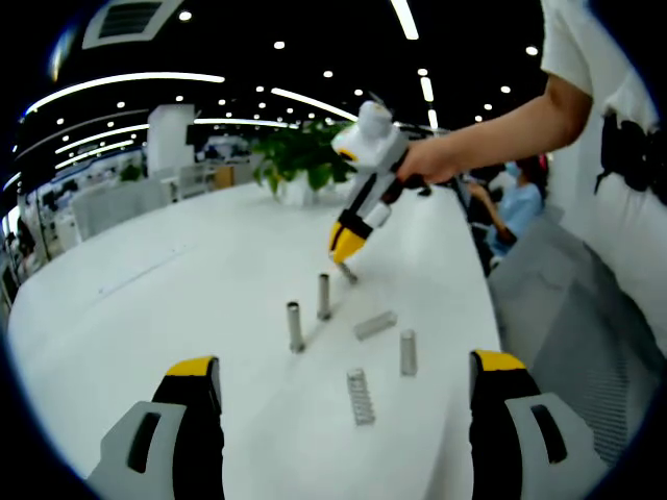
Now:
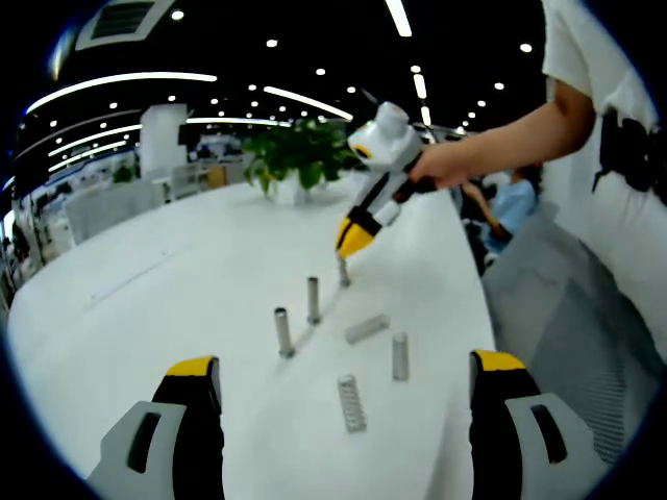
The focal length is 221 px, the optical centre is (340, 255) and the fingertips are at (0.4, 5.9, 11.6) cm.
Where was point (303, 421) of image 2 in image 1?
[312, 414]
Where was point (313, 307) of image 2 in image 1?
[324, 303]
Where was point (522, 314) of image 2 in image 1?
[527, 314]
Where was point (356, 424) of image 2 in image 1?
[365, 417]
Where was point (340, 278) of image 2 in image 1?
[347, 276]
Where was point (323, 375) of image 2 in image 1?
[332, 370]
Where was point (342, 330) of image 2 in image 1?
[351, 326]
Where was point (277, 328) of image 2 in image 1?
[289, 322]
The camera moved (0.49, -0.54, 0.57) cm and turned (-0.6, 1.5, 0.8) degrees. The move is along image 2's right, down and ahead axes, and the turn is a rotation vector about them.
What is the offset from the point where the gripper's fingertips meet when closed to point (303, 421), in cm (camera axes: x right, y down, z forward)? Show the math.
In image 1: (312, 414)
Lens distortion: too large to triangulate
Depth by eye ≈ 13.9 cm
Right of the camera ≈ -3.0 cm
Down from the camera ≈ 13.3 cm
From the fingertips = (right, down, depth) - fingertips = (-3.0, 13.3, 13.9) - (0.4, 5.9, 11.6) = (-3.4, 7.4, 2.3) cm
If I closed now, would that point be between the fingertips? no
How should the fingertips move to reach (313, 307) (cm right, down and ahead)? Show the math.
In image 1: (324, 303)
Lens distortion: small
Without the rotation = (324, 303) rotated by (0.6, -1.5, -0.8) degrees = (319, 301)
Disparity in x = 319 - 313 = 6 px, too small to triangulate
Depth by eye ≈ 23.9 cm
Right of the camera ≈ -3.0 cm
Down from the camera ≈ 5.8 cm
From the fingertips = (right, down, depth) - fingertips = (-3.0, 5.8, 23.9) - (0.4, 5.9, 11.6) = (-3.4, -0.1, 12.3) cm
If I closed now, would that point be between the fingertips? no
